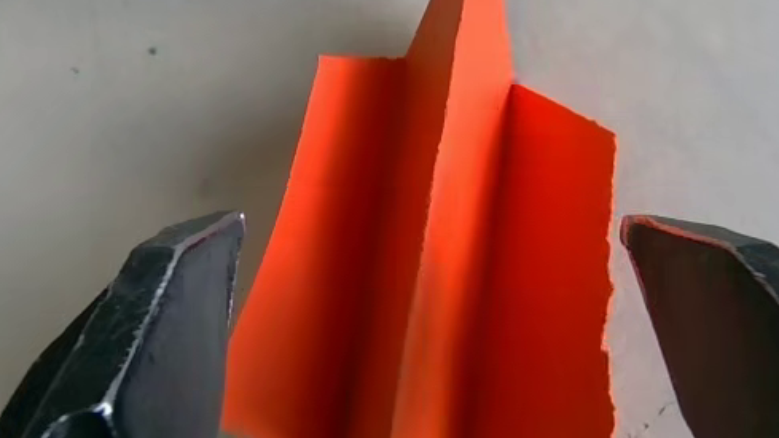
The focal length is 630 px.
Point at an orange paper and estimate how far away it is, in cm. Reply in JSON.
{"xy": [416, 340], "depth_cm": 10.3}
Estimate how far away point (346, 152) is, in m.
0.13
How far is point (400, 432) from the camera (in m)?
0.10
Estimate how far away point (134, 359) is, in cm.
6.2
